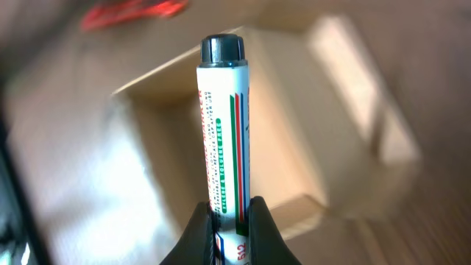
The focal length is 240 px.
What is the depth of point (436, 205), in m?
0.283
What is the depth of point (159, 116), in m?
0.314
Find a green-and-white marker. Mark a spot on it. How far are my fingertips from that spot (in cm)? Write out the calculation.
Where the fingertips would meet: at (232, 219), depth: about 9.5 cm
Green-and-white marker: at (223, 68), depth: about 6.5 cm
Forward = object depth - fingertip depth = 6.5 - 9.5 = -3.0 cm
Right of the fingertips: about -0.3 cm
Down from the fingertips: about -5.2 cm
Straight-line distance = sqrt(forward^2 + right^2 + down^2) = sqrt((-3.0)^2 + (-0.3)^2 + (-5.2)^2) = 6.0 cm
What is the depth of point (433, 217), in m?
0.282
